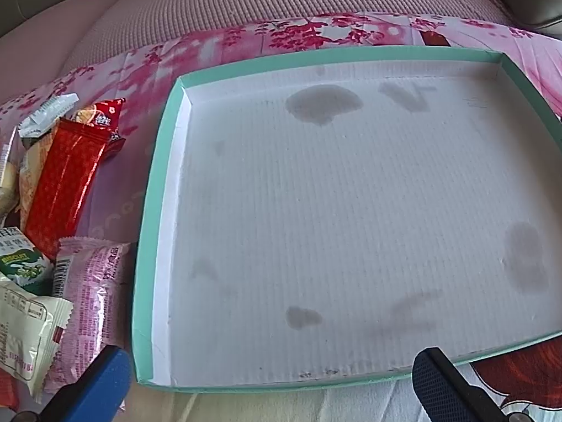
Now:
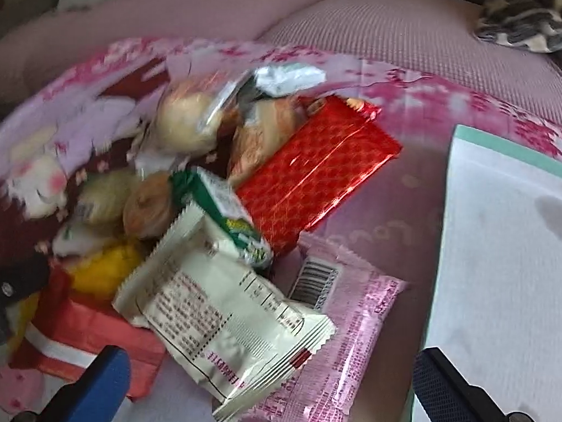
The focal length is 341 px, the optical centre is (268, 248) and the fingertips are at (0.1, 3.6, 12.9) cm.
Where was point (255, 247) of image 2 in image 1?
[27, 267]
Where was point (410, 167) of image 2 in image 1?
[150, 136]
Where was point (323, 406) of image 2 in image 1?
[83, 364]
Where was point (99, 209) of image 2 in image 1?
out of view
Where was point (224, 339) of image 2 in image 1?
[10, 340]
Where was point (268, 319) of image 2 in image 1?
[23, 316]
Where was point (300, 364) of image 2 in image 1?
[59, 339]
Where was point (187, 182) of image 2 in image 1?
out of view
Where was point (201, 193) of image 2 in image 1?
out of view
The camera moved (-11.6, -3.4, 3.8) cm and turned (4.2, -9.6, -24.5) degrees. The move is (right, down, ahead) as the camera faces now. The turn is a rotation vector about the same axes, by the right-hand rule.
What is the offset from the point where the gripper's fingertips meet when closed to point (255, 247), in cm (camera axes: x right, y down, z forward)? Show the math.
In image 1: (27, 267)
Lens distortion: too large to triangulate
Depth ≈ 17.6 cm
Right of the camera = (x − centre x) × depth / focal length = (255 − 268) × 17.6 / 341 = -0.7 cm
Down from the camera = (y − centre y) × depth / focal length = (247 − 248) × 17.6 / 341 = -0.1 cm
From the fingertips = (right, down, depth) − fingertips = (-0.7, -0.1, 17.6) − (0.1, 3.6, 12.9) = (-0.8, -3.7, 4.7) cm
Between the fingers? no
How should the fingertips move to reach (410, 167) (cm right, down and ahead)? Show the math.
In image 1: (150, 136)
Lens distortion: too large to triangulate
Depth ≈ 23.9 cm
Right of the camera ≈ 10.8 cm
Down from the camera ≈ -6.3 cm
From the fingertips = (right, down, depth) − fingertips = (10.8, -6.3, 23.9) − (0.1, 3.6, 12.9) = (10.7, -9.9, 11.0) cm
Between the fingers? no
